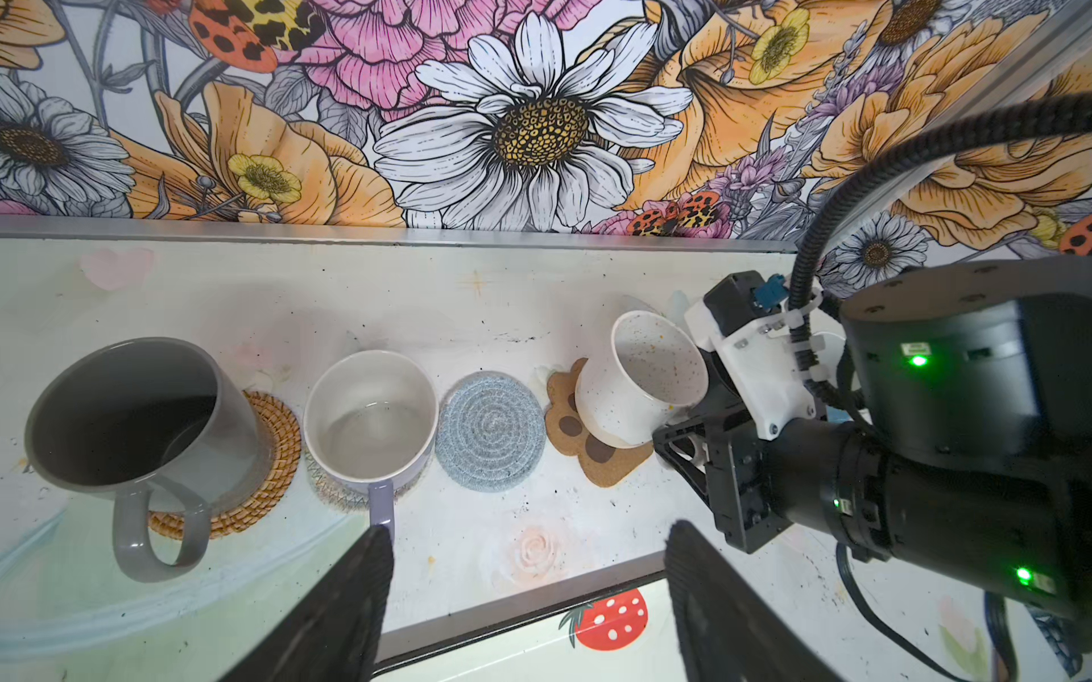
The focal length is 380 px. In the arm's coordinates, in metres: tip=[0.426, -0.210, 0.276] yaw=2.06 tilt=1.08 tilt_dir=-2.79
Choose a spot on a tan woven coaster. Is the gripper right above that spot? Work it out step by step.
Tan woven coaster: at (233, 522)
Where the gripper would land: (442, 588)
Offset right in the picture ≈ -0.158 m
Offset up in the picture ≈ 0.038 m
Picture right, in the arm's axes = (cos(yaw), sin(yaw)) = (cos(2.06), sin(2.06)) = (-0.470, 0.883)
Picture up, in the arm's axes = (-sin(yaw), cos(yaw)) = (-0.883, -0.470)
Move = offset right × picture right + offset up × picture up = -0.158 × (-0.470, 0.883) + 0.038 × (-0.883, -0.470) = (0.041, -0.157) m
New position = tip + move = (0.426, -0.210) + (0.041, -0.157) = (0.467, -0.367) m
Length of the move = √(0.041² + (-0.157)²) = 0.162 m
Lined up (within 0.02 m)? 0.162 ≥ 0.02, so no
